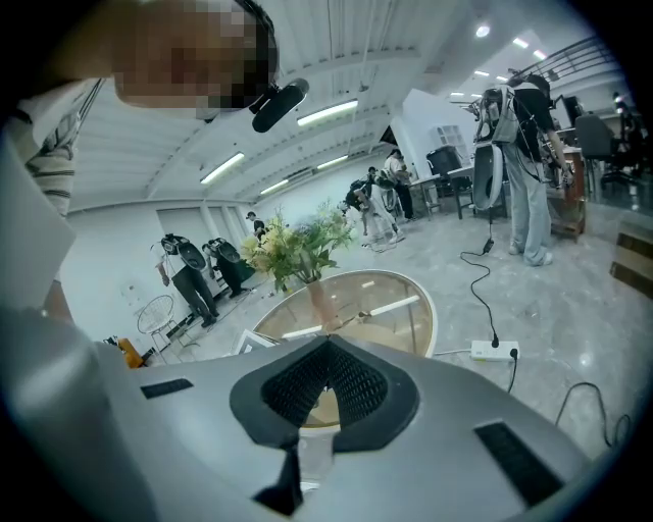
<question>Camera distance of the spot at [456, 168]? Roughly is fine.</question>
<answer>2.3 metres</answer>
<question>Distance from the spot at [327, 153] to the spot at [236, 324]? Roughly is fine.</question>
<answer>5.1 metres</answer>
<question>Compute the norm of the vector from the spot at [238, 321] to the spot at [208, 355]. Roughly is fine.</question>
<answer>0.5 metres</answer>
<question>Of the spot at [244, 301] and the spot at [236, 324], which lies nearer to the camera?</question>
<answer>The spot at [236, 324]</answer>
<question>The spot at [327, 153] is further than the spot at [238, 321] by how much? Roughly is fine.</question>
<answer>2.7 metres</answer>
<question>Please compare the spot at [442, 202] and the spot at [208, 355] and say which is nearer to the camera.</question>
<answer>The spot at [208, 355]</answer>
